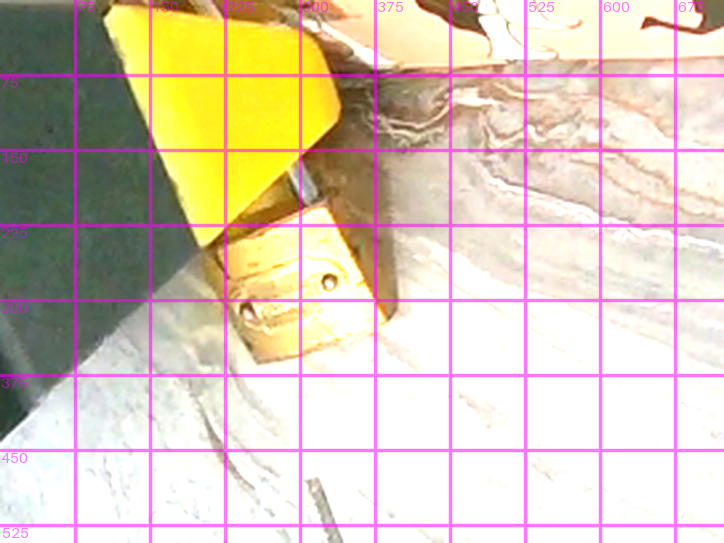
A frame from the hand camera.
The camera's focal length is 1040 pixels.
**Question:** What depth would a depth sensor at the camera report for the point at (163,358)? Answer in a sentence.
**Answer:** It's 0.238 m away.

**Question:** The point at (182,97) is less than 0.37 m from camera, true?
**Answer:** yes

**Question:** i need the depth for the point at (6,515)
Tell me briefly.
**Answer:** Approximately 0.264 m.

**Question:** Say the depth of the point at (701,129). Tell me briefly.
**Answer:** Depth: 0.163 m.

